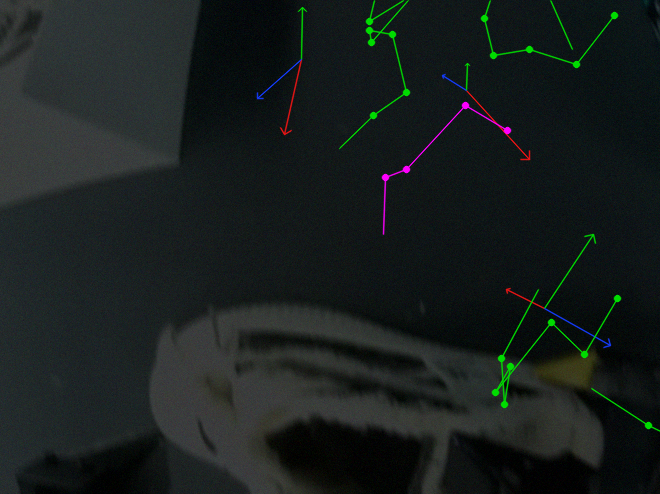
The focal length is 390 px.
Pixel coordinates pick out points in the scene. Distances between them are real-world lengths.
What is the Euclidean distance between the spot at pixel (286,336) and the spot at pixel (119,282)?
14.9 cm.
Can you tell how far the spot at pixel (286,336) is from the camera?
20.6 cm.
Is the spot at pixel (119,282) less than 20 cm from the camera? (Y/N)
N.
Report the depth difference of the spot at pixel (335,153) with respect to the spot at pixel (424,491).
10.2 cm.
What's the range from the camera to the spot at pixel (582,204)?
20.9 cm.
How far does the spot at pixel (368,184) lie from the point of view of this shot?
23.5 cm.
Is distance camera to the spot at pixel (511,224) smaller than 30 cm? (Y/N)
Y.
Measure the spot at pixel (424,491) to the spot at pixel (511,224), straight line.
15.9 cm.
